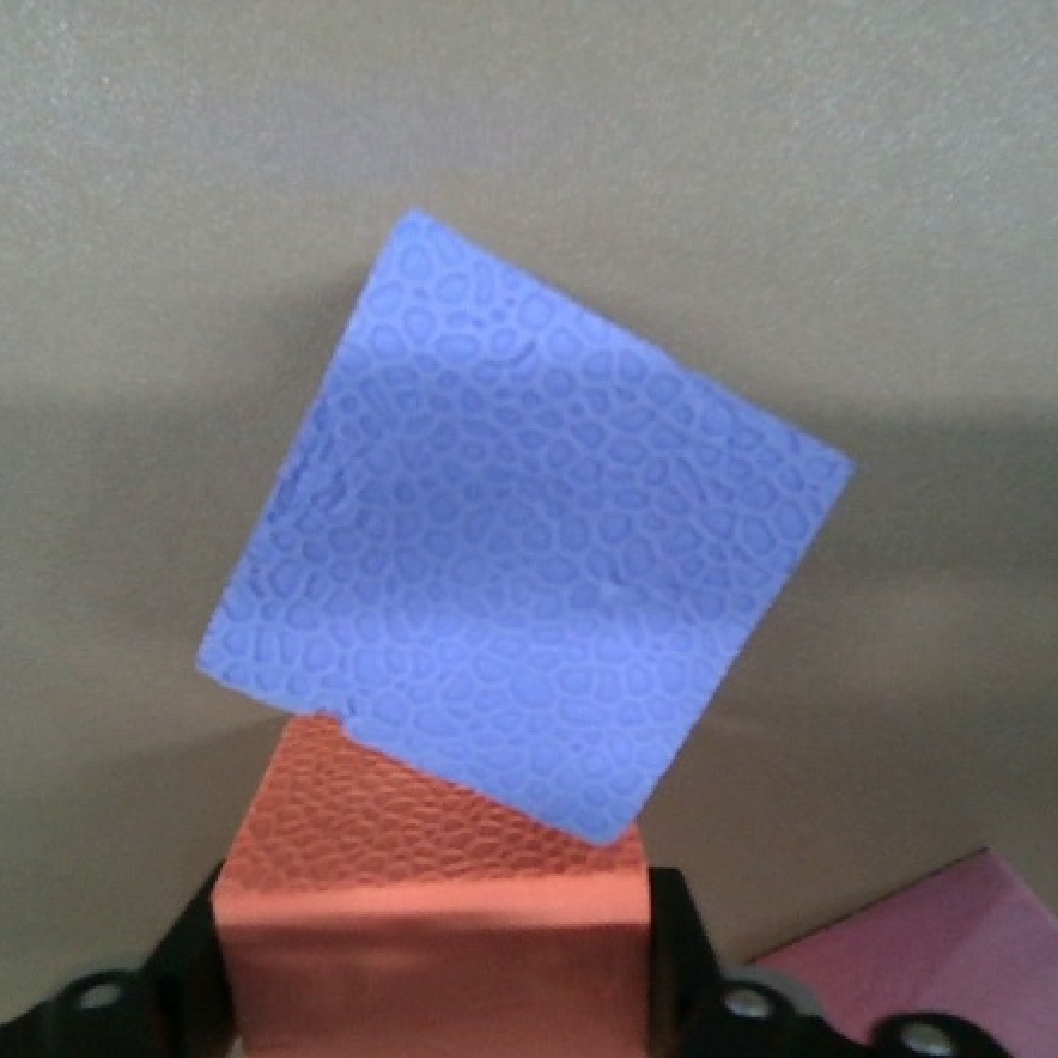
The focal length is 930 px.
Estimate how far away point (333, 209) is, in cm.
15.1
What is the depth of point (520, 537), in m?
0.106
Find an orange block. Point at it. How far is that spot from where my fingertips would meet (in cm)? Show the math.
Where the fingertips would meet: at (449, 935), depth ≈ 16.4 cm
Orange block: at (427, 934), depth ≈ 12.2 cm
Ahead = object depth − fingertip depth = 12.2 − 16.4 = -4.2 cm
Right of the fingertips ≈ 0.0 cm
Down from the fingertips ≈ -1.6 cm
Total distance = √(ahead² + right² + down²) = √((-4.2)² + 0.0² + (-1.6)²) = 4.5 cm
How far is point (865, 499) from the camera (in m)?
0.170
